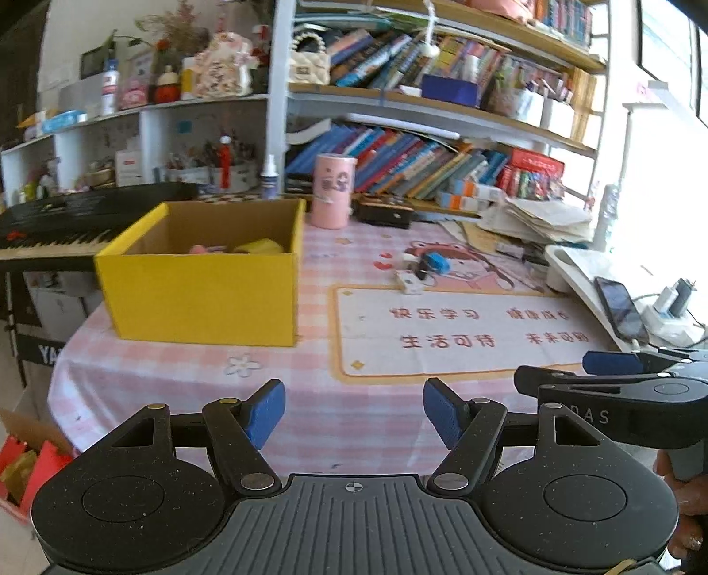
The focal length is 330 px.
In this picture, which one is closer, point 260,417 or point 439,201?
point 260,417

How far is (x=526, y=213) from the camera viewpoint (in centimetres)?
70.8

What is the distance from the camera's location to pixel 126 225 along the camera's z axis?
24.17 inches

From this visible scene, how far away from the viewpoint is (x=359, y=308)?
0.457 meters

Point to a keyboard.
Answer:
(67, 221)

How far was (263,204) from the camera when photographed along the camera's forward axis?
47.8 centimetres

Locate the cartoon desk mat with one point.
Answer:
(465, 336)

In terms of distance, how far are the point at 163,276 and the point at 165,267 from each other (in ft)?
0.038

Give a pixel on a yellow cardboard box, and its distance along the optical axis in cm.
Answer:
(199, 292), 31.9 cm

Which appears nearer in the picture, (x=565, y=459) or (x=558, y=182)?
(x=565, y=459)

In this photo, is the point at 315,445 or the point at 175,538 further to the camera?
the point at 315,445

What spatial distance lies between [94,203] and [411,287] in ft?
2.760

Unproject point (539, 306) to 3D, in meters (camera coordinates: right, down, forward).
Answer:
(0.323, 0.003, 0.517)

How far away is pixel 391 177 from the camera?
85.3 centimetres

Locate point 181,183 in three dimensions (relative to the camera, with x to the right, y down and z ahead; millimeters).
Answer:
(-465, -323, 752)

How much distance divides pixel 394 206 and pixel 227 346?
0.530 metres

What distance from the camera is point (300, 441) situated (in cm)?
36.1

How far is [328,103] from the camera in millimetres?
869

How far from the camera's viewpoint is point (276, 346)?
37.1 cm

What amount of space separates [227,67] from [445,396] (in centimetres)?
82.2
